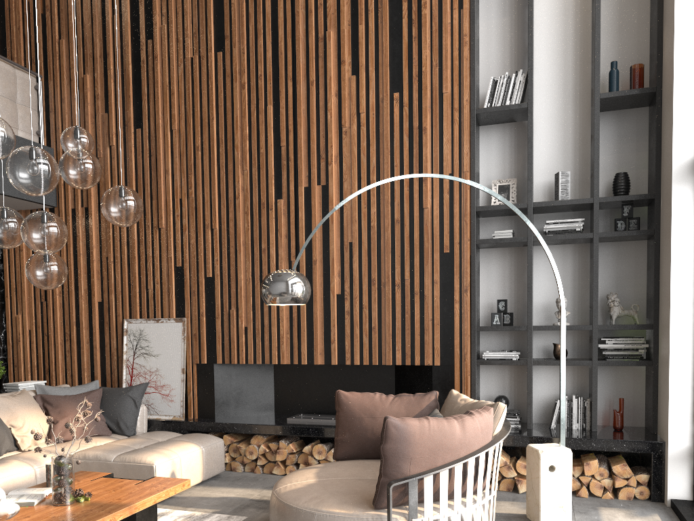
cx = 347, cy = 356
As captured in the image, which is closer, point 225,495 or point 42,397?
point 225,495

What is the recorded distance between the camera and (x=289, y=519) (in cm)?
330

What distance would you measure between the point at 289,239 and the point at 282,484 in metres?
2.60

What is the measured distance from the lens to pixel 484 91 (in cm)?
531

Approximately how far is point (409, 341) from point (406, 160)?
155cm

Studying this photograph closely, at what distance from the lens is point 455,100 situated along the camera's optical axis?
4909 mm

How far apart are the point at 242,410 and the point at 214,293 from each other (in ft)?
3.90

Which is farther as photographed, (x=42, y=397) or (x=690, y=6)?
(x=42, y=397)

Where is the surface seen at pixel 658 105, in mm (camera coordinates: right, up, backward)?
(2412, 1948, -4595)

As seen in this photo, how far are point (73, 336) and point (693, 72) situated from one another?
19.6ft

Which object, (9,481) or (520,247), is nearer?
(9,481)

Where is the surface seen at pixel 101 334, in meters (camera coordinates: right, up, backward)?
(-2.55, 0.23, -6.17)

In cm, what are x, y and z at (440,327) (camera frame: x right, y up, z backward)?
(80, 25, -507)

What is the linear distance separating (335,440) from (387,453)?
1.26 meters

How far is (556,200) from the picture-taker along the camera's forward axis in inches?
197

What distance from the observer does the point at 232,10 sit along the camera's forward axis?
5.48 meters

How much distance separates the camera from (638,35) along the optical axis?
4911 millimetres

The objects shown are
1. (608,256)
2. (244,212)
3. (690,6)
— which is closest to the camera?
(690,6)

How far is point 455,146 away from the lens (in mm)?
4931

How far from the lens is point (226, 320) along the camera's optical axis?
5.69 meters

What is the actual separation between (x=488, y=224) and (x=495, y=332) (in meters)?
0.98

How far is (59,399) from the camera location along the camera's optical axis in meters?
5.30

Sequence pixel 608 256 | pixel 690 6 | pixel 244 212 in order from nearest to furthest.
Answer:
pixel 690 6 < pixel 608 256 < pixel 244 212
